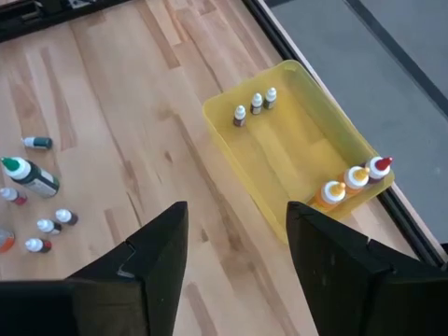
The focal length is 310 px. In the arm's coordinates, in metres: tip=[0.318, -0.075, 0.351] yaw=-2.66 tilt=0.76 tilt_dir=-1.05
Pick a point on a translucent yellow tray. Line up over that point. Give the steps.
Translucent yellow tray: pixel (298, 144)
Going straight down, the gripper lands at: (231, 276)
Gap right in the picture ≈ 0.117 m
Gap up in the picture ≈ 0.214 m
Picture right, in the arm's axes = (cos(yaw), sin(yaw)) = (cos(-2.66), sin(-2.66)) = (-0.886, -0.463)
Picture up, in the arm's axes = (-sin(yaw), cos(yaw)) = (0.463, -0.886)
Move = gap right × picture right + gap up × picture up = 0.117 × (-0.886, -0.463) + 0.214 × (0.463, -0.886) = (-0.005, -0.244) m
Target = tip + move = (0.318, -0.075) + (-0.005, -0.244) = (0.313, -0.319) m
Distance to move = √((-0.005)² + (-0.244)²) = 0.244 m
Already lined up (within 0.02 m)? 0.244 ≥ 0.02, so no
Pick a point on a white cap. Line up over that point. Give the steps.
White cap: pixel (240, 111)
Going straight down, the gripper lands at: (231, 276)
Gap right in the picture ≈ 0.017 m
Gap up in the picture ≈ 0.252 m
Picture right, in the arm's axes = (cos(yaw), sin(yaw)) = (cos(-2.66), sin(-2.66)) = (-0.886, -0.463)
Picture up, in the arm's axes = (-sin(yaw), cos(yaw)) = (0.463, -0.886)
Move = gap right × picture right + gap up × picture up = 0.017 × (-0.886, -0.463) + 0.252 × (0.463, -0.886) = (0.102, -0.231) m
Target = tip + move = (0.318, -0.075) + (0.102, -0.231) = (0.420, -0.306) m
Distance to move = √(0.102² + (-0.231)²) = 0.253 m
Already lined up (within 0.02 m)? 0.253 ≥ 0.02, so no
